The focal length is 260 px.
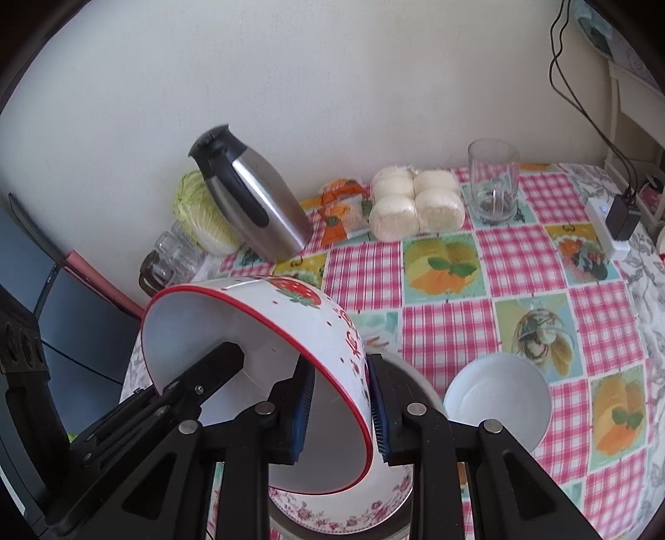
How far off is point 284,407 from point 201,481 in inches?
1.59

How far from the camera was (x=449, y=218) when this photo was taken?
33.1 cm

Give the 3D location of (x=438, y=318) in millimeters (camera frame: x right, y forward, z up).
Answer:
(129, 306, -32)

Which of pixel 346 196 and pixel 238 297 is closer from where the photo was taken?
pixel 238 297

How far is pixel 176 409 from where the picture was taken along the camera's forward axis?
8.7cm

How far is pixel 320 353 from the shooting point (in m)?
0.080

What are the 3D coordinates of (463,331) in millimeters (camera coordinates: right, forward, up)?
(154, 283, -47)

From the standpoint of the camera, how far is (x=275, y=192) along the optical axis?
388mm

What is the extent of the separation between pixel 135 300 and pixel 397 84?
1.763 metres

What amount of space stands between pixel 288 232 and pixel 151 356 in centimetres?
36.4

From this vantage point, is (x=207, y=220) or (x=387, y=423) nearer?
(x=387, y=423)

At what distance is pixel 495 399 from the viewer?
20.7cm

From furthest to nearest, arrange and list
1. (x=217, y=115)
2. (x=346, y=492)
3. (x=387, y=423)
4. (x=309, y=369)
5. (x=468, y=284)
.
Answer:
(x=217, y=115)
(x=468, y=284)
(x=346, y=492)
(x=309, y=369)
(x=387, y=423)

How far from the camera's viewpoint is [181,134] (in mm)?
434

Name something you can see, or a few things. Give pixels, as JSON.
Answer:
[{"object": "floral plate", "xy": [333, 514]}, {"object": "power strip", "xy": [607, 232]}]

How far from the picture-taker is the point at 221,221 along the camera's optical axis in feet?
1.538

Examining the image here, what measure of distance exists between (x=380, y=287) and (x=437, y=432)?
0.994 ft

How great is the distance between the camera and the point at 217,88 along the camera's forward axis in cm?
34.8
